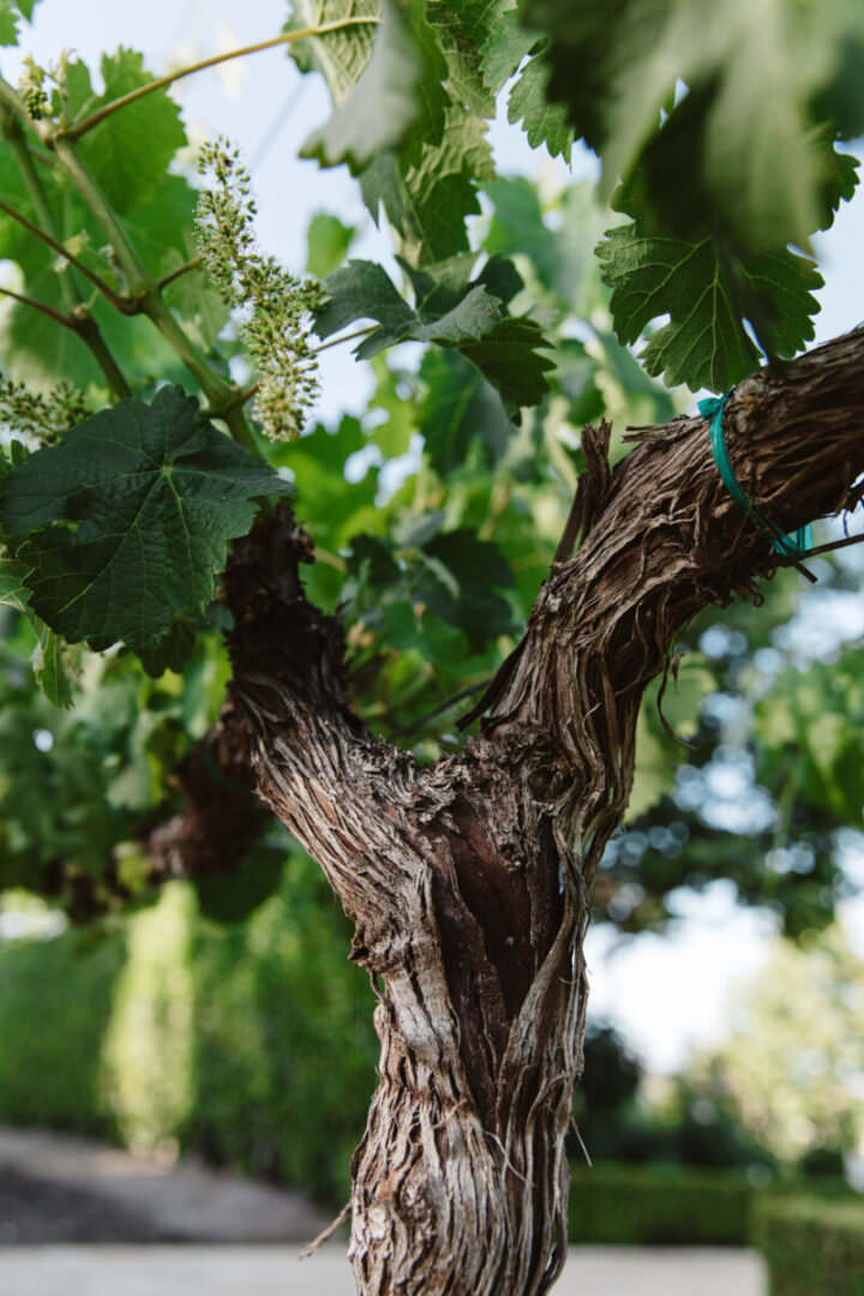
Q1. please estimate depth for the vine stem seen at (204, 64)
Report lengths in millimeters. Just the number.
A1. 615

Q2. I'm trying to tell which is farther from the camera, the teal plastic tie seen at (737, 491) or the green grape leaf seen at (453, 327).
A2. green grape leaf

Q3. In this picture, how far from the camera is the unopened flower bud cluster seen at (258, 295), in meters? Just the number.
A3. 0.600

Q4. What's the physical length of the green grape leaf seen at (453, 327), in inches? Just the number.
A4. 3.5

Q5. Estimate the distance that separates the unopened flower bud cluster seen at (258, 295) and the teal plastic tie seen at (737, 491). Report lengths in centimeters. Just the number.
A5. 18.7

